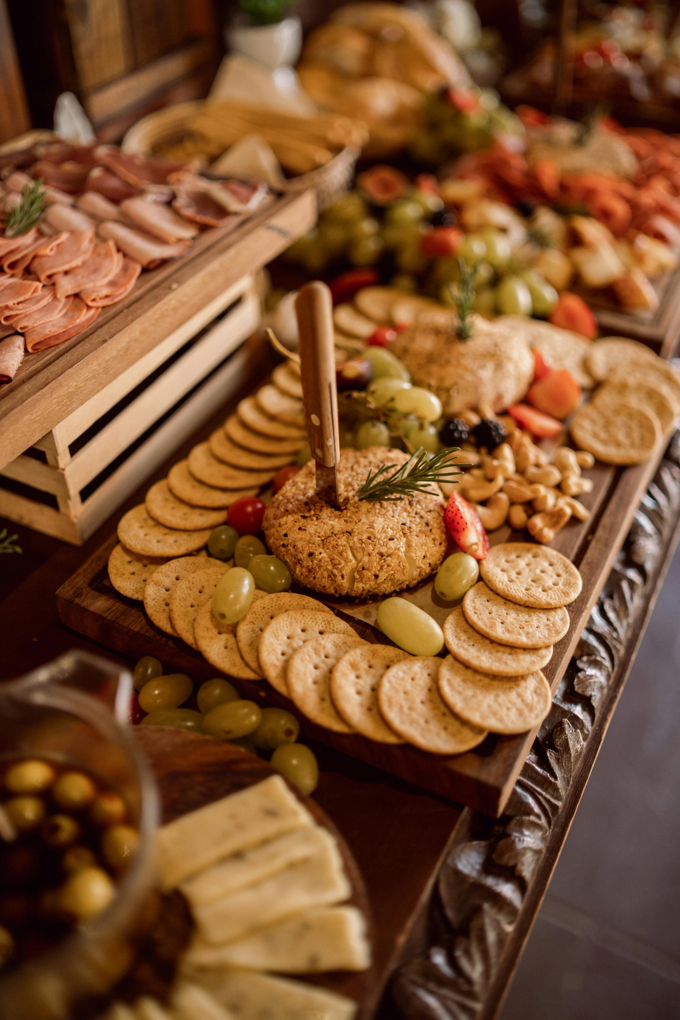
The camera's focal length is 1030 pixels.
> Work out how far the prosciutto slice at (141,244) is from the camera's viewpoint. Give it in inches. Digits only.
26.2
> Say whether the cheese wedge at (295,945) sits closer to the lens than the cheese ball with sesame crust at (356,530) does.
yes
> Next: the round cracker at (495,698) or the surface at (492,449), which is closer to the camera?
round cracker at (495,698)
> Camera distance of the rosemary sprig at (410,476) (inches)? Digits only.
23.2
